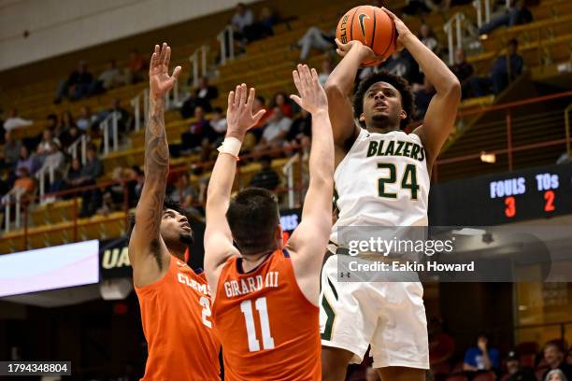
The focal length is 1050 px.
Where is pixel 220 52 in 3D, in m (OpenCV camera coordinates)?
(-1.32, -2.76, 20.95)

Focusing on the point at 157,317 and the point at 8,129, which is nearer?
the point at 157,317

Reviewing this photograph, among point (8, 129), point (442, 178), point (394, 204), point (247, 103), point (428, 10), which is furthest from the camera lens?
point (8, 129)

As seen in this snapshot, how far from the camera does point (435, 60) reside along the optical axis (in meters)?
5.73

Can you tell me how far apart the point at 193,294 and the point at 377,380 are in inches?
255

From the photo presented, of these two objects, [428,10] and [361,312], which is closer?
[361,312]

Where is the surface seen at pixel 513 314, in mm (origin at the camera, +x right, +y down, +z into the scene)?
(3311, 1802, 15234)

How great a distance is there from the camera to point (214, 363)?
534 centimetres

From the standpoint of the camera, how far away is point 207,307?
540 centimetres

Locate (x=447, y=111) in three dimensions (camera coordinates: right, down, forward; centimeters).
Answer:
(89, -44, 579)

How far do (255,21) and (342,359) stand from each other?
1561 cm

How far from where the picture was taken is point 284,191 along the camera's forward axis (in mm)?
13750

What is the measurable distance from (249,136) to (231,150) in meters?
11.5

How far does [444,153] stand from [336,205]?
8844 millimetres

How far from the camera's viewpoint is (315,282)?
3969 mm

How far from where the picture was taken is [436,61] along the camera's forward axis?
575 centimetres

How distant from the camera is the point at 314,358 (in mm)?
3969

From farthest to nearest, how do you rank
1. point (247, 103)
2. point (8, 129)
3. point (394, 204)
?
1. point (8, 129)
2. point (394, 204)
3. point (247, 103)

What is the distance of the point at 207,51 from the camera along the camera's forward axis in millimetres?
21531

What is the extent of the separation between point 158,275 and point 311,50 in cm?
1343

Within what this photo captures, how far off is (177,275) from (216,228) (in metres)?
1.17

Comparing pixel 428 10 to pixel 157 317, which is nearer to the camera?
pixel 157 317

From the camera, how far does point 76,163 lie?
18.5m
